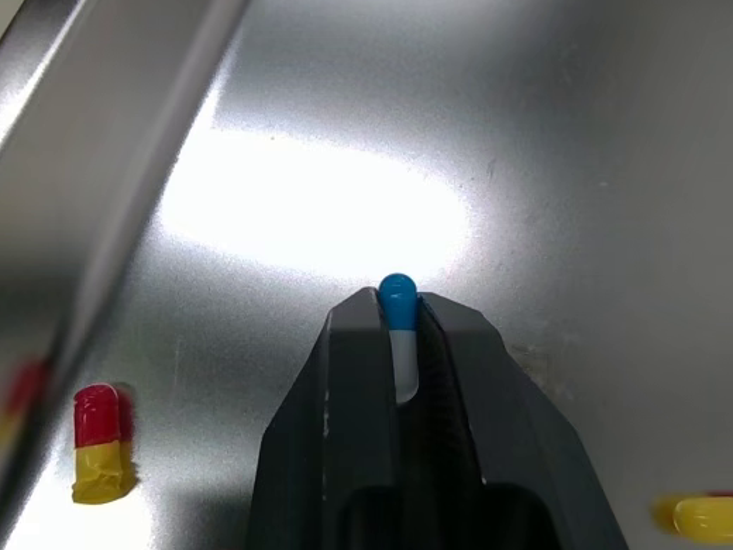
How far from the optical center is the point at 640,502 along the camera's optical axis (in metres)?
0.094

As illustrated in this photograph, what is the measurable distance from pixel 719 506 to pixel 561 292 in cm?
4.3

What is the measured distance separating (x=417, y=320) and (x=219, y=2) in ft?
0.269

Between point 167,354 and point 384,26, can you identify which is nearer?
point 167,354

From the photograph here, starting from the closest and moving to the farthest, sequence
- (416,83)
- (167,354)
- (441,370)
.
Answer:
(441,370) < (167,354) < (416,83)

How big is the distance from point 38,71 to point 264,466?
0.073m

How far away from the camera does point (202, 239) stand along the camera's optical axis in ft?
0.341

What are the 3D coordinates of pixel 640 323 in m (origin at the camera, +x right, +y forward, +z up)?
(0.052, 0.104, -0.009)

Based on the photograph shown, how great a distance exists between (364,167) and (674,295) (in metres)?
0.066

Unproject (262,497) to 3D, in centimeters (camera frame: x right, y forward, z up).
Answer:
(-1.2, 6.2, -2.5)

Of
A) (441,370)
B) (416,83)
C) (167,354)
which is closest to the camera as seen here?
(441,370)

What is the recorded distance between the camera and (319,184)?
11.0cm

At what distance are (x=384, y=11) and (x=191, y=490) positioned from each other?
4.18 inches

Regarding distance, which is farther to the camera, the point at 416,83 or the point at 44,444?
the point at 416,83

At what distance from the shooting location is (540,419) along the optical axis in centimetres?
6.8

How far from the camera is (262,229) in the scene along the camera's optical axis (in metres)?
0.106

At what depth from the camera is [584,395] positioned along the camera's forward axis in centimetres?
10.0

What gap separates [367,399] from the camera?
6.7 cm

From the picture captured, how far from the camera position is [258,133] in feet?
0.366

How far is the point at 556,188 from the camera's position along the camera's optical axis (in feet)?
0.369

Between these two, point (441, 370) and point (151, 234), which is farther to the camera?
point (151, 234)

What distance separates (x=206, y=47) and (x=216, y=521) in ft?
0.305

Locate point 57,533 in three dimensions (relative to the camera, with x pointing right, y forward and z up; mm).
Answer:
(-50, 87, -42)
